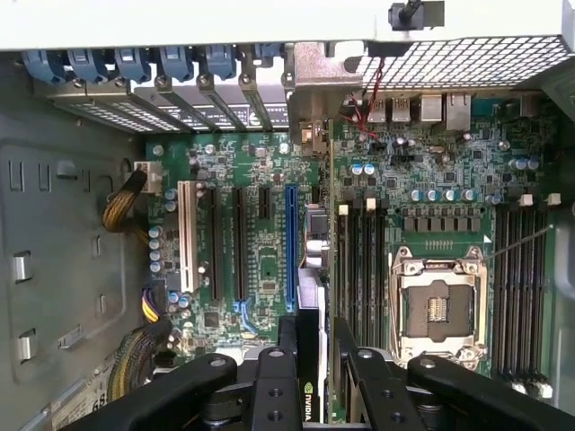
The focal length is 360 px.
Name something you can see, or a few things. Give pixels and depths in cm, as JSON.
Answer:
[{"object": "motherboard", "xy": [261, 270], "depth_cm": 28.3}]

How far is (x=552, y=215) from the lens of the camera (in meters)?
0.274

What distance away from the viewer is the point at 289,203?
0.900 feet

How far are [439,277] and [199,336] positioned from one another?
0.197 meters

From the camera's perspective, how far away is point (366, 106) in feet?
0.837

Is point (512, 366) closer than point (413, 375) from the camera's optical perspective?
No

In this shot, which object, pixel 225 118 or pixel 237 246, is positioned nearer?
pixel 225 118

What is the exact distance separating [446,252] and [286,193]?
0.134 meters

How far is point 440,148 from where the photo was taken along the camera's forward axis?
268mm

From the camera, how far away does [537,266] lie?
0.900ft

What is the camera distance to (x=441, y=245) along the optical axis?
0.277m

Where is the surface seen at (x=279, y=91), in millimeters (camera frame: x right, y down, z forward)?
(-4, -64, 176)

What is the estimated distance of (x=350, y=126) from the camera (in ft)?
0.892

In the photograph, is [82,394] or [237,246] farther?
[237,246]

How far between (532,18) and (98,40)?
0.503 ft

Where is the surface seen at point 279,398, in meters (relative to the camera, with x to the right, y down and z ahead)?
(-0.002, 0.043, 0.086)

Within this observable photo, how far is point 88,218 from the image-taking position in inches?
8.58

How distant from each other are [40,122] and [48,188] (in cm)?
3.3
